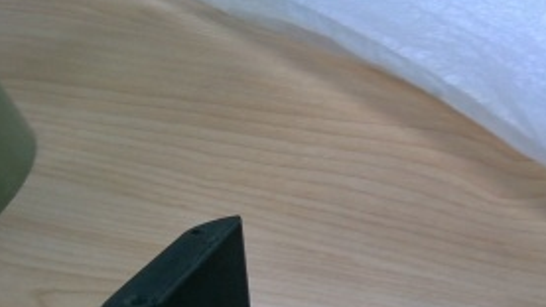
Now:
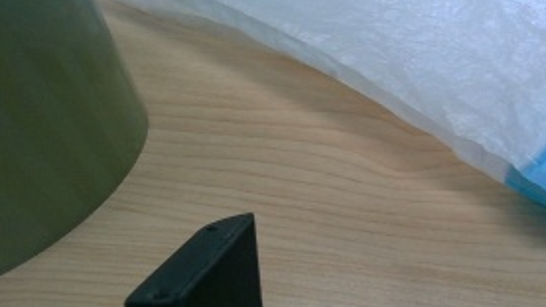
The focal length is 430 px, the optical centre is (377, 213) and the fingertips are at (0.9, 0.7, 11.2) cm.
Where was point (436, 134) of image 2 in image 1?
out of view
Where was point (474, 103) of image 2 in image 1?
out of view
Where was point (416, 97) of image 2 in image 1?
[527, 124]
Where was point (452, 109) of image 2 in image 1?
out of view
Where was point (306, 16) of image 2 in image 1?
[404, 30]
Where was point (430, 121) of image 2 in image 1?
[544, 150]
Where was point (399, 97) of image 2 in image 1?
[509, 123]
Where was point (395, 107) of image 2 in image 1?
[505, 133]
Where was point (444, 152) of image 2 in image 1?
out of view
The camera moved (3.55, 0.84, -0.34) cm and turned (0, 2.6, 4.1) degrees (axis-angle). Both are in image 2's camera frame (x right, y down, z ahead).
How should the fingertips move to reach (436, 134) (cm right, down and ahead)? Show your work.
In image 1: out of view, so can't triangulate
Depth ~ 18.9 cm
Right of the camera = (x - centre x) * depth / focal length = (436 - 377) * 18.9 / 430 = 2.6 cm
Down from the camera = (y - centre y) * depth / focal length = (134 - 213) * 18.9 / 430 = -3.5 cm
Offset = (right, down, depth) - fingertips = (2.6, -3.5, 18.9) - (0.9, 0.7, 11.2) = (1.7, -4.2, 7.7) cm
Between the fingers? no
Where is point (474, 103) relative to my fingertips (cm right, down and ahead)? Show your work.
In image 1: out of view, so can't triangulate
Depth ~ 20.3 cm
Right of the camera = (x - centre x) * depth / focal length = (474 - 377) * 20.3 / 430 = 4.6 cm
Down from the camera = (y - centre y) * depth / focal length = (103 - 213) * 20.3 / 430 = -5.2 cm
Offset = (right, down, depth) - fingertips = (4.6, -5.2, 20.3) - (0.9, 0.7, 11.2) = (3.7, -5.9, 9.1) cm
Between the fingers? no
